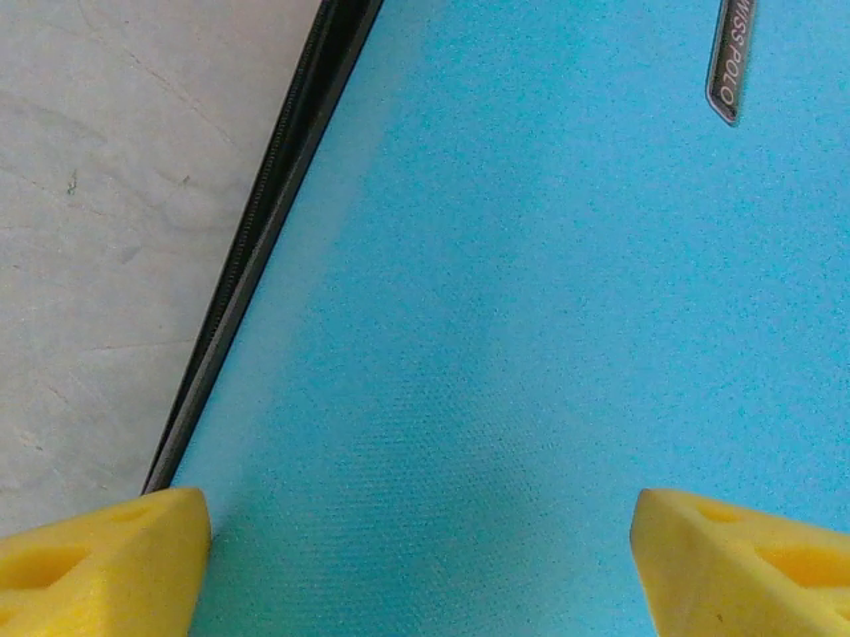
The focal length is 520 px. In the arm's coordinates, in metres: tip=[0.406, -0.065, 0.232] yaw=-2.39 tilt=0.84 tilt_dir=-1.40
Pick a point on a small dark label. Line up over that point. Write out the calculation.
Small dark label: pixel (733, 33)
Spot straight below the gripper: (404, 513)
Offset right in the picture ≈ 0.106 m
Offset up in the picture ≈ 0.135 m
Picture right, in the arm's axes = (cos(yaw), sin(yaw)) = (cos(-2.39), sin(-2.39)) = (-0.731, -0.683)
Picture up, in the arm's axes = (-sin(yaw), cos(yaw)) = (0.683, -0.731)
Move = offset right × picture right + offset up × picture up = 0.106 × (-0.731, -0.683) + 0.135 × (0.683, -0.731) = (0.015, -0.171) m
Goal = tip + move = (0.406, -0.065) + (0.015, -0.171) = (0.421, -0.236) m
Distance to move = √(0.015² + (-0.171)²) = 0.172 m
Lined up before moving (within 0.02 m)? 0.172 ≥ 0.02, so no
